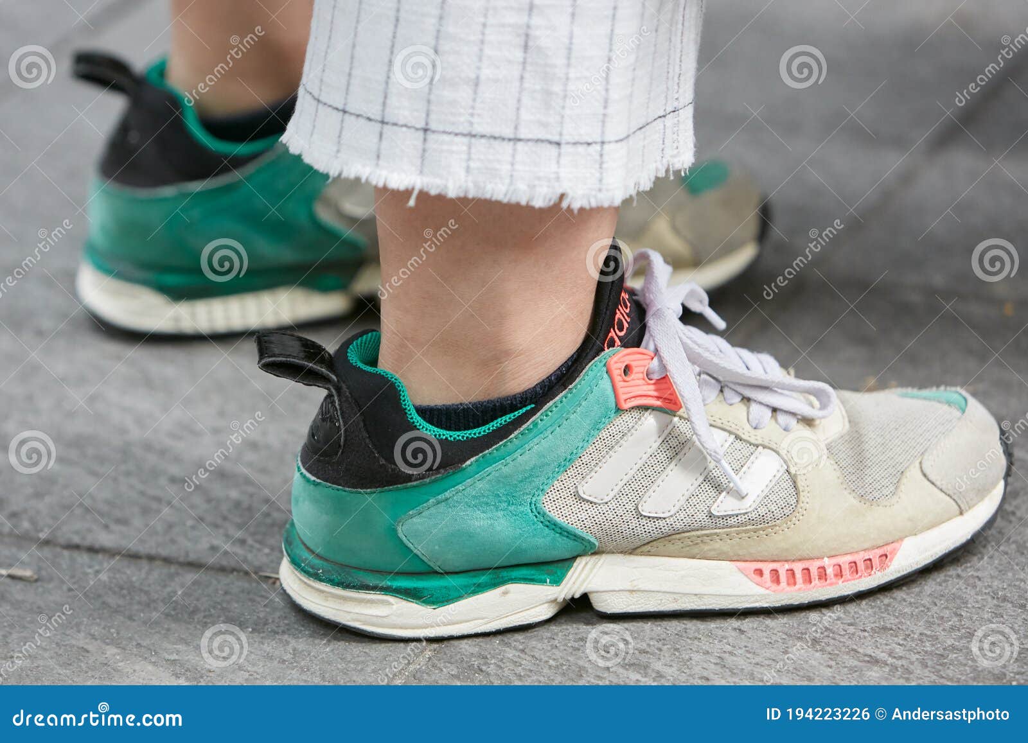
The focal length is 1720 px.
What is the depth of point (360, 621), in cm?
67.5
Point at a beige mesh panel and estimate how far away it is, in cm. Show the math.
Location: (625, 503)
Endpoints: (543, 496), (796, 492)
Size in the image = √((796 − 543)² + (496 − 492)²) = 253 px
True size ≈ 9.8 cm
Depth = focal length × true size / size in the image = 1720 × 9.8 / 253 = 66.6 cm
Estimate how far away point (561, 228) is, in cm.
63.0
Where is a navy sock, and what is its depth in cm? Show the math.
Location: (488, 407)
Endpoints: (426, 421), (570, 366)
Size in the image = √((570 − 426)² + (421 − 366)²) = 154 px
True size ≈ 5.9 cm
Depth = focal length × true size / size in the image = 1720 × 5.9 / 154 = 65.9 cm
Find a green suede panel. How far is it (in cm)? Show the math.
Location: (466, 499)
Endpoints: (318, 552), (617, 413)
Size in the image = √((617 − 318)² + (552 − 413)²) = 330 px
True size ≈ 12.6 cm
Depth = focal length × true size / size in the image = 1720 × 12.6 / 330 = 65.7 cm
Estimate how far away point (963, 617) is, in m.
0.68
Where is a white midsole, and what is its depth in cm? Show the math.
Location: (614, 585)
Endpoints: (311, 611), (994, 508)
Size in the image = √((994 − 311)² + (611 − 508)²) = 691 px
True size ≈ 27.2 cm
Depth = focal length × true size / size in the image = 1720 × 27.2 / 691 = 67.7 cm
